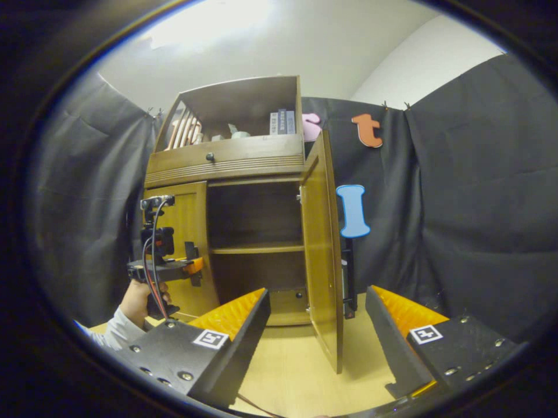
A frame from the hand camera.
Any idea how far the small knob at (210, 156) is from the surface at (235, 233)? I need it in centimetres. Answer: Roughly 45.8 centimetres.
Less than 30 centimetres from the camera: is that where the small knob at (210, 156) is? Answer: No.
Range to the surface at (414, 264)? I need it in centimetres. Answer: Roughly 85.8 centimetres.
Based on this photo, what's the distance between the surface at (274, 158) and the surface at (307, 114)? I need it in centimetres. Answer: Roughly 76.7 centimetres.
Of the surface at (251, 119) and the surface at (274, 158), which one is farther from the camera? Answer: The surface at (251, 119).
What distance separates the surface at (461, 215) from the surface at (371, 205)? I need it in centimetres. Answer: Roughly 52.7 centimetres.
